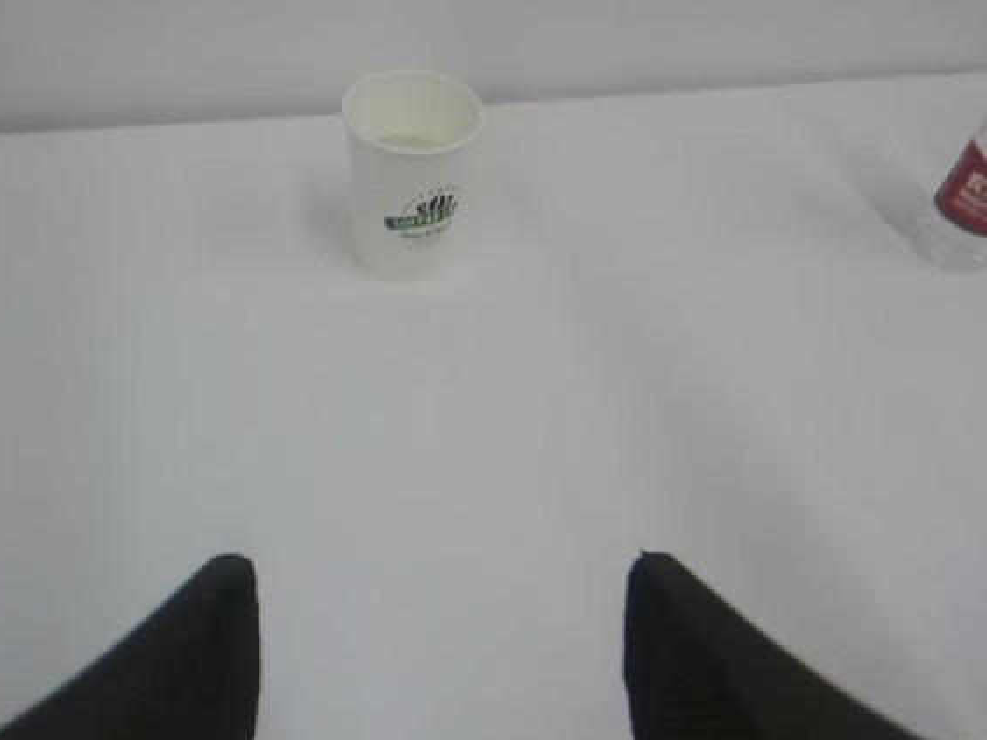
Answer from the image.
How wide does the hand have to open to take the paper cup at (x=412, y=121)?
around 6.8 cm
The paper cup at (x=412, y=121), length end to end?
around 13.0 cm
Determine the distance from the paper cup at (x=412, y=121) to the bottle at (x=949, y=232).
around 39.3 cm
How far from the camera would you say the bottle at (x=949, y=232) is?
around 62.4 cm
